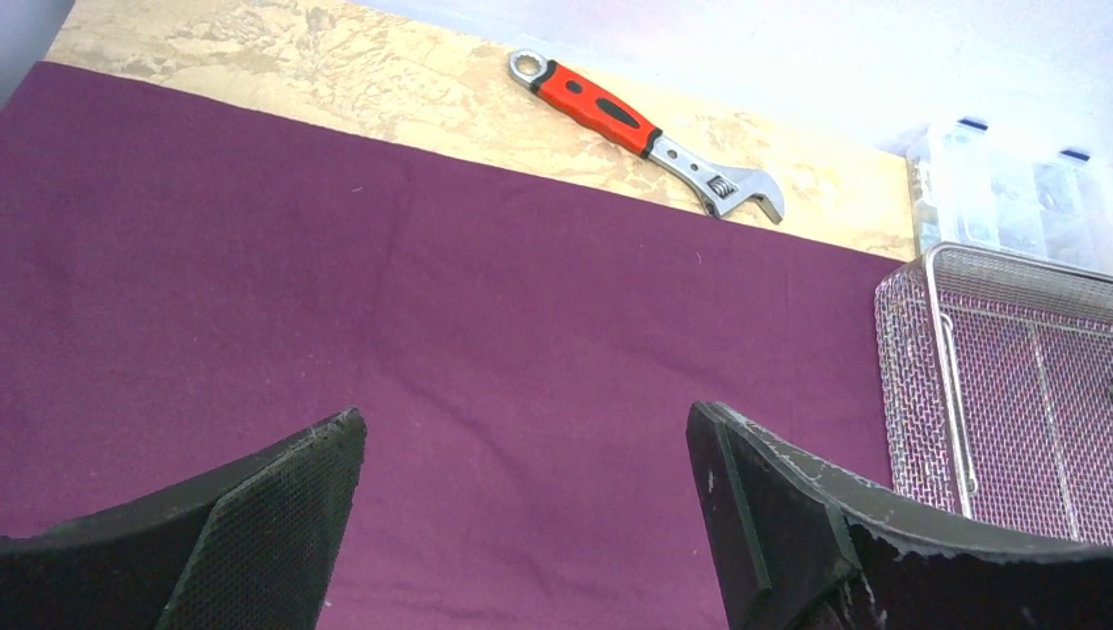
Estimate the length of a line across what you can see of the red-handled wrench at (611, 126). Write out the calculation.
Physical span ≈ 24.9 cm
Endpoints: (511, 74), (782, 217)
Span in the image = √((782 - 511)² + (217 - 74)²) = 306 px
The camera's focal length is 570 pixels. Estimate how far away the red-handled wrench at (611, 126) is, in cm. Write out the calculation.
Distance = focal length × physical span / span in the image = 570 × 24.9 / 306 = 46.4 cm
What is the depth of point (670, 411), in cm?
39.5
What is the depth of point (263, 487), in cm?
9.3
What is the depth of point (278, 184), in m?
0.378
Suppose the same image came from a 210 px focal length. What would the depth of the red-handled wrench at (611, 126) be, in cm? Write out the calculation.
Distance = focal length × physical span / span in the image = 210 × 24.9 / 306 = 17.1 cm
